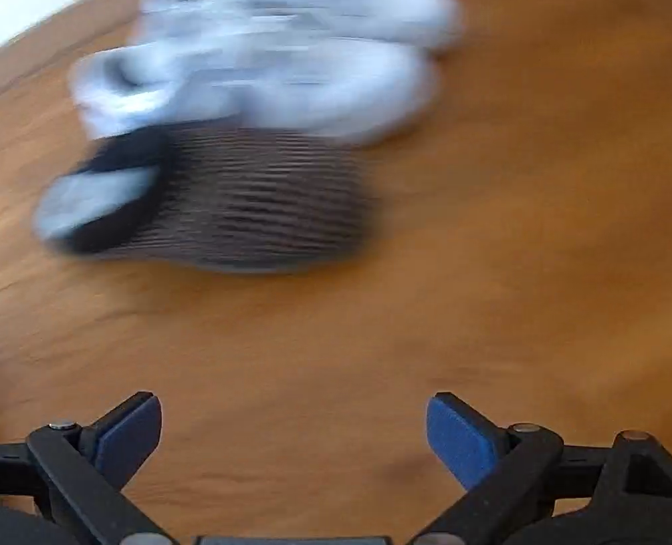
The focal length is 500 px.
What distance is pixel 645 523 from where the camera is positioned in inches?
2.18

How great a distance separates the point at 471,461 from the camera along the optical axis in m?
0.106

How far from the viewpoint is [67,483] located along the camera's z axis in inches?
2.62

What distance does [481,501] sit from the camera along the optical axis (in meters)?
0.070

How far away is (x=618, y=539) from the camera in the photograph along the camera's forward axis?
0.174ft

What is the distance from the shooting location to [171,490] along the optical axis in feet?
0.583

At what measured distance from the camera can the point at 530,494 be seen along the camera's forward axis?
71 millimetres

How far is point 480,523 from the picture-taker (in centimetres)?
6.3
